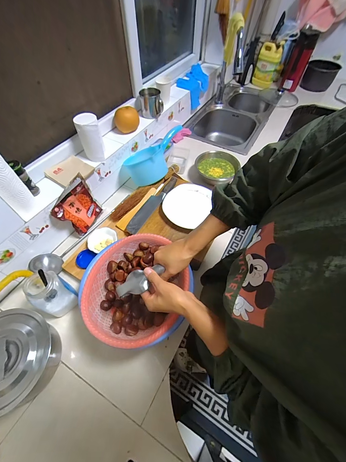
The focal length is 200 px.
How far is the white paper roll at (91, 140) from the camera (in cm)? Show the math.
Opposite edges: (82, 112), (98, 162)
Actual span ≈ 17.1 cm
Apparent span = √((98 − 82)² + (162 − 112)²) = 52 px
Depth = focal length × actual span / apparent span = 200 × 17.1 / 52 = 65.8 cm
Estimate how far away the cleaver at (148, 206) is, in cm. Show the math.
Opposite edges: (174, 177), (128, 233)
Actual span ≈ 26.3 cm
Apparent span = √((174 − 128)² + (233 − 177)²) = 72 px
Depth = focal length × actual span / apparent span = 200 × 26.3 / 72 = 73.1 cm
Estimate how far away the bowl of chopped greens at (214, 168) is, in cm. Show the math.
Opposite edges: (194, 165), (240, 165)
Actual span ≈ 19.7 cm
Apparent span = 240 − 194 = 46 px
Depth = focal length × actual span / apparent span = 200 × 19.7 / 46 = 85.7 cm
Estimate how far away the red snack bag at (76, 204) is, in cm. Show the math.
Opposite edges: (81, 174), (51, 216)
Actual span ≈ 17.0 cm
Apparent span = √((81 − 51)² + (216 − 174)²) = 52 px
Depth = focal length × actual span / apparent span = 200 × 17.0 / 52 = 65.4 cm
